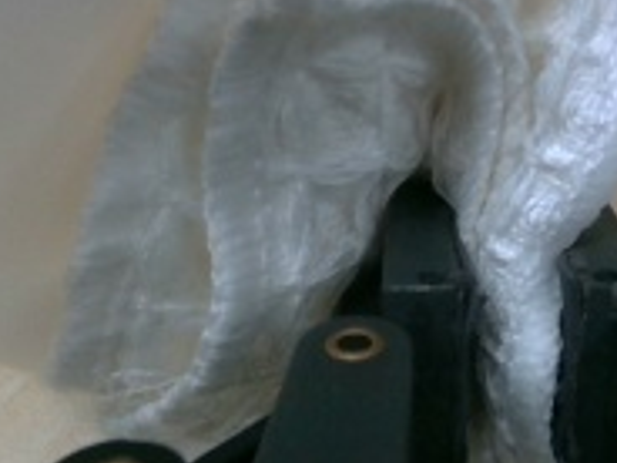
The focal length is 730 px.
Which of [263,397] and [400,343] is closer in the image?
[400,343]

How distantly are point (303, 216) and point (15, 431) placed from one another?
10.6cm

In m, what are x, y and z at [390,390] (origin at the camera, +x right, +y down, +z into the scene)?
(0.007, 0.014, 0.066)

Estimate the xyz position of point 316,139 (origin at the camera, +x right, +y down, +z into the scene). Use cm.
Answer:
(0.1, -1.1, 8.9)

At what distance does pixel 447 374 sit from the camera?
7.9cm

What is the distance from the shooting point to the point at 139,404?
0.11 m

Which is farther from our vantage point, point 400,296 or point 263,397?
point 263,397

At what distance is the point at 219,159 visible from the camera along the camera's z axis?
86mm

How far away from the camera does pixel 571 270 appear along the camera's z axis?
7.8 centimetres

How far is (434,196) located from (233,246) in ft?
0.09

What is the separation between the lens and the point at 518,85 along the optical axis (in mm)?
82

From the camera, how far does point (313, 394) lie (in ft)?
0.22

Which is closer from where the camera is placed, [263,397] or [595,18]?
[595,18]

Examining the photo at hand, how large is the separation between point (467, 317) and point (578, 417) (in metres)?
0.02

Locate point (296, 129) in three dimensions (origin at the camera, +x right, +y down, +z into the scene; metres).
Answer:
(-0.001, -0.012, 0.088)

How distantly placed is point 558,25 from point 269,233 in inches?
1.65

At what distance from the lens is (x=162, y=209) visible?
0.09 metres

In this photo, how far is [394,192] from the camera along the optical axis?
0.312 ft

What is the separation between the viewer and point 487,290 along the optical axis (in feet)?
0.28

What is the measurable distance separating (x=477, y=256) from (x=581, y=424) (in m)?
0.02
